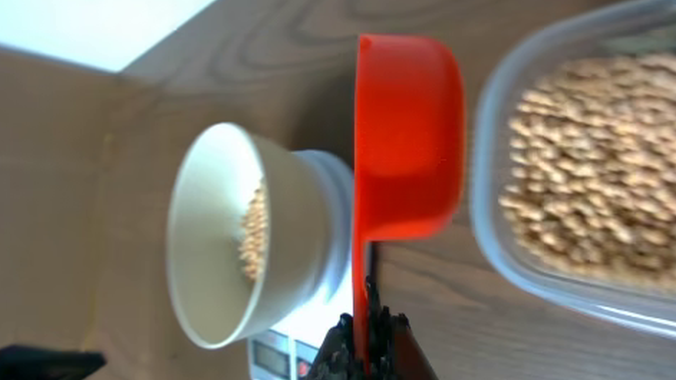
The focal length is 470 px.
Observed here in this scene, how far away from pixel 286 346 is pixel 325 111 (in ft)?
0.700

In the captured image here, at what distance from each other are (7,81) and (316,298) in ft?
2.902

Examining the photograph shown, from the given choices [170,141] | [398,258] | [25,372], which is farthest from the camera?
[170,141]

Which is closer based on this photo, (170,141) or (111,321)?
(170,141)

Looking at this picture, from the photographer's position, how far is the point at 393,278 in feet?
1.132

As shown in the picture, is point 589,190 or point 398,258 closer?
point 589,190

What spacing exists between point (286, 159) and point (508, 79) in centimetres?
17.7

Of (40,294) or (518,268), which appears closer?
(518,268)

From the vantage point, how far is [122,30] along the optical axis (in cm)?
80.2

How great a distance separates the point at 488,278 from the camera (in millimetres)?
284

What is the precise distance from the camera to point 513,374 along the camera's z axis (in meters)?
0.265

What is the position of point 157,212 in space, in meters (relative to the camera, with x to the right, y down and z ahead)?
(-0.287, 0.037, 0.752)

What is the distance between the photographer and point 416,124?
105 millimetres

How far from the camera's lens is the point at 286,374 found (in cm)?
40.8

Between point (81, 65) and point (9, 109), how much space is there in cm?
16.1

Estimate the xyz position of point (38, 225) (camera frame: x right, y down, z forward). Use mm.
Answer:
(-598, 72, 946)

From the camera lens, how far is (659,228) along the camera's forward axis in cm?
17.8

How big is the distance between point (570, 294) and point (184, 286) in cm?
32.0

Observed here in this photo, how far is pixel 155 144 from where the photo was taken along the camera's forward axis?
79.1 centimetres

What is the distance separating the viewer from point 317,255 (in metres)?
0.334

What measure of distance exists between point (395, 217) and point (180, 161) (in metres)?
0.644

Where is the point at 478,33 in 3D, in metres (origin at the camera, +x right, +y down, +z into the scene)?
(0.094, -0.105, 0.308)

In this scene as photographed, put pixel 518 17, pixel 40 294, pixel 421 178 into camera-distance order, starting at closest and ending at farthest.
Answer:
1. pixel 421 178
2. pixel 518 17
3. pixel 40 294
